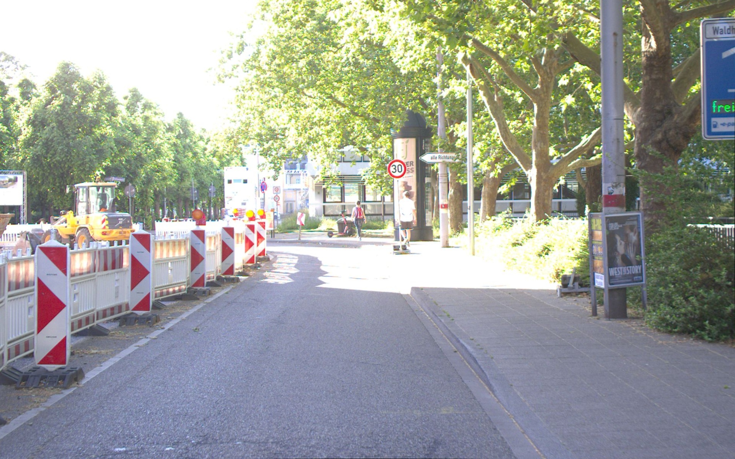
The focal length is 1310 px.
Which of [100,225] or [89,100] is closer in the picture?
[100,225]

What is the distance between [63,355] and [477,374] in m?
3.81

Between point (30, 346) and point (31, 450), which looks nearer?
point (31, 450)

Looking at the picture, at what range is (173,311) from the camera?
1972 centimetres

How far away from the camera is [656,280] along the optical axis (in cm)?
1567

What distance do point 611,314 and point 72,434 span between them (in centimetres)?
900

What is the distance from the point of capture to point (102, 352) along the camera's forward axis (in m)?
14.1

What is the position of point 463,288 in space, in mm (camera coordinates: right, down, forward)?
(1780, 1151, 23885)

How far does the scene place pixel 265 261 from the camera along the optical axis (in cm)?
3357

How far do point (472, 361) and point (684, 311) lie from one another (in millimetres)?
2590

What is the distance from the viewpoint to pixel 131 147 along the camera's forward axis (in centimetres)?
7595

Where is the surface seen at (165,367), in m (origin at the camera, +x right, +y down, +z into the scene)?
(-1.96, 1.39, 12.86)

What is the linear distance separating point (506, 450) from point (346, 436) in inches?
47.9

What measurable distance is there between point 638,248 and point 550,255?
10434 millimetres

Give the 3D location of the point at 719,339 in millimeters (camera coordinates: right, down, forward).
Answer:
(3523, 1136, 13058)

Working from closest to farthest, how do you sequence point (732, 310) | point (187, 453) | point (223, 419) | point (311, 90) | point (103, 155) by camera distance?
point (187, 453) < point (223, 419) < point (732, 310) < point (311, 90) < point (103, 155)

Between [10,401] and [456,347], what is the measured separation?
19.0ft

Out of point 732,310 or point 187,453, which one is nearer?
point 187,453

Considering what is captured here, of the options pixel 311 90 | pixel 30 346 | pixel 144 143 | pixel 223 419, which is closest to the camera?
pixel 223 419

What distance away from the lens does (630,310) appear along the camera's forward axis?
15.5 meters

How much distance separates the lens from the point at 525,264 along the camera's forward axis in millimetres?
28741

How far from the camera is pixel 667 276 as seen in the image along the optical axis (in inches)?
625

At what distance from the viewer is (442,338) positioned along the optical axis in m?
15.8
